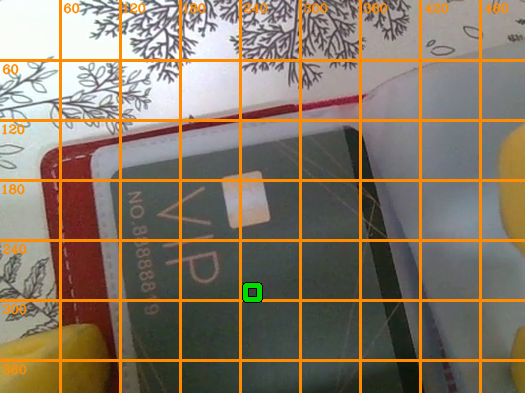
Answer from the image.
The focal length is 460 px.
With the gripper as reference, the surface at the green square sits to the left.
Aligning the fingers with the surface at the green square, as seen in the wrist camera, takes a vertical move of 1.1 cm up.
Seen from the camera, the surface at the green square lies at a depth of 9.2 cm.
